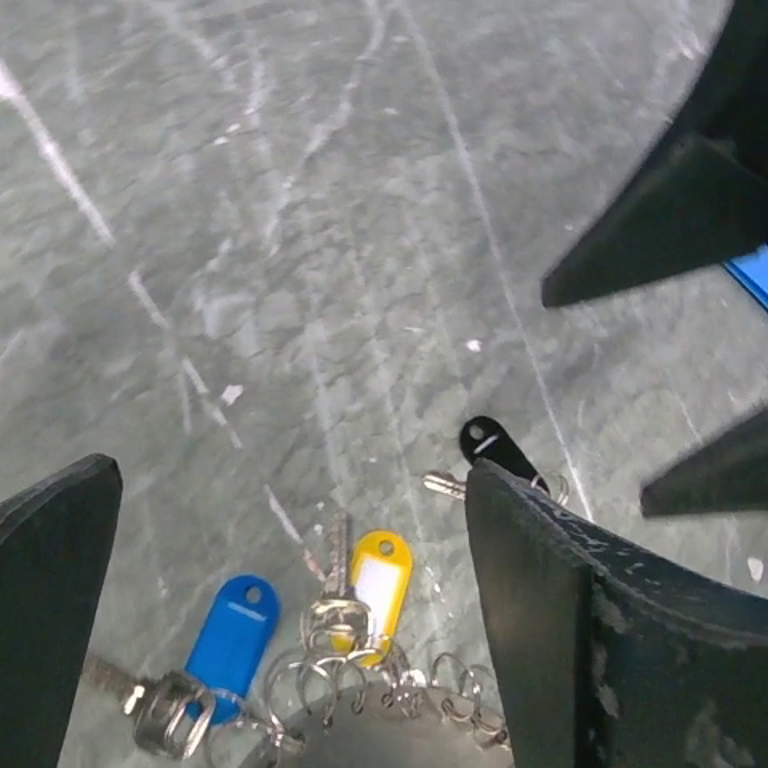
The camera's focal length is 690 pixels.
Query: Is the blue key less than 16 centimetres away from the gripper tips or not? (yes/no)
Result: yes
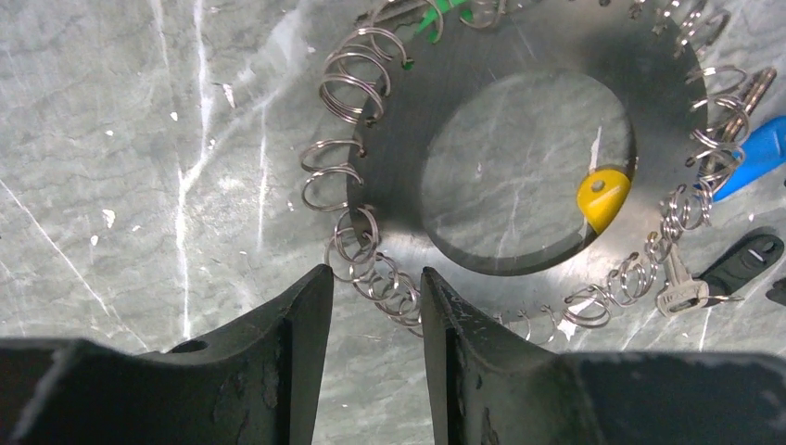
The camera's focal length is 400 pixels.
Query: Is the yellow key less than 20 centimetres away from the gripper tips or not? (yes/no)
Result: yes
